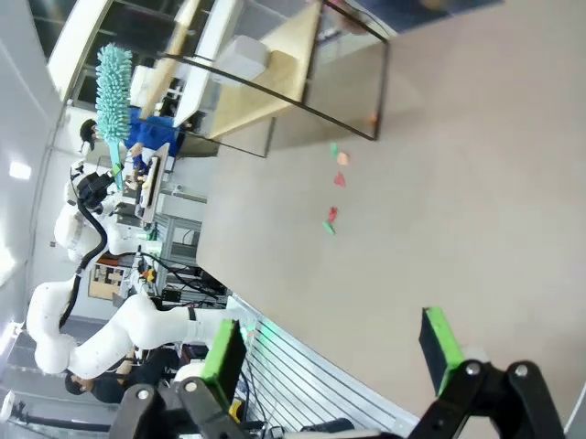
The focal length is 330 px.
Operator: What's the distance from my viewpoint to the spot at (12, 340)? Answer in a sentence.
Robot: The distance between the lens and the spot at (12, 340) is 365 centimeters.
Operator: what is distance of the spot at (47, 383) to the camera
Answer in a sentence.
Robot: The spot at (47, 383) has a depth from the camera of 358 centimeters.
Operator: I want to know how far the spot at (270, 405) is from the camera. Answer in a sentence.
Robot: Relative to the camera, the spot at (270, 405) sits at a depth of 87 centimeters.
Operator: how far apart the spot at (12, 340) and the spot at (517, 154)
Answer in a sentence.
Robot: The vector from the spot at (12, 340) to the spot at (517, 154) has a length of 588 centimeters.
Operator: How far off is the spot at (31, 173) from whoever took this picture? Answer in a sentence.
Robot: From the lens, the spot at (31, 173) is about 345 centimeters away.
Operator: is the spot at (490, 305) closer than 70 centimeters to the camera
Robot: yes
